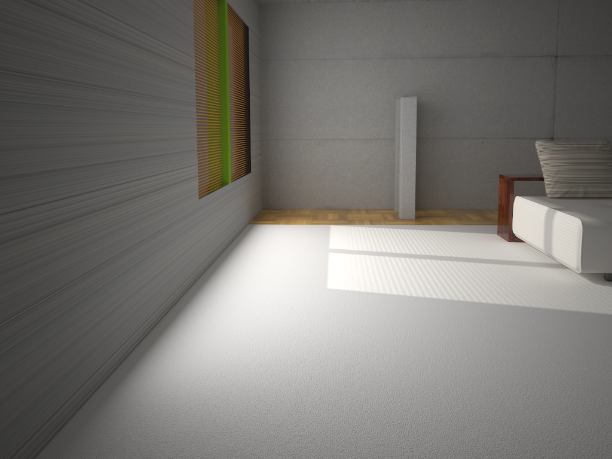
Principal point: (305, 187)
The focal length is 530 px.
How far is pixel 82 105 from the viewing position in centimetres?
240

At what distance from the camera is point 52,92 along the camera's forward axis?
2151 mm

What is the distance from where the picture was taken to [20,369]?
1.93 meters

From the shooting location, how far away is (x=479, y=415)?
231 centimetres

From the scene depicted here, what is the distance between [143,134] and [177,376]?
4.59 ft

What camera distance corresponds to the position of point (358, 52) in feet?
26.3

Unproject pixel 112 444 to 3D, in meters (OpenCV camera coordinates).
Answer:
(-0.78, 1.03, 2.12)

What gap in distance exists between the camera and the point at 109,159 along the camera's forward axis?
2.69 metres

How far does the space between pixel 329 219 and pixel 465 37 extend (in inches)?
135

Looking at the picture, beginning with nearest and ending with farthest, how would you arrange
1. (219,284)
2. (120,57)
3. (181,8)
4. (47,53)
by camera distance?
(47,53), (120,57), (181,8), (219,284)

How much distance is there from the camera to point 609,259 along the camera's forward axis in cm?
420

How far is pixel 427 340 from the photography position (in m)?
3.13

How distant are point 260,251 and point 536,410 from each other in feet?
11.3

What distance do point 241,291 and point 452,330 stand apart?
164 cm

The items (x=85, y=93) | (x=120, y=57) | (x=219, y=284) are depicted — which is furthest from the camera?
(x=219, y=284)

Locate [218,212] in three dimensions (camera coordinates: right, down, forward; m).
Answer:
(-0.86, 0.25, 5.20)

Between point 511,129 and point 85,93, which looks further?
point 511,129

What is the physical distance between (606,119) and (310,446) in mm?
7655

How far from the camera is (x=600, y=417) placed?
229 centimetres

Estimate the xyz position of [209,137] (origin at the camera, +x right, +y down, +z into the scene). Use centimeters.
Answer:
(-103, -54, 566)

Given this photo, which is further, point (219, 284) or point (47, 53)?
point (219, 284)

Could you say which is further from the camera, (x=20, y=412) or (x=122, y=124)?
(x=122, y=124)

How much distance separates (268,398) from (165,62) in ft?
7.47
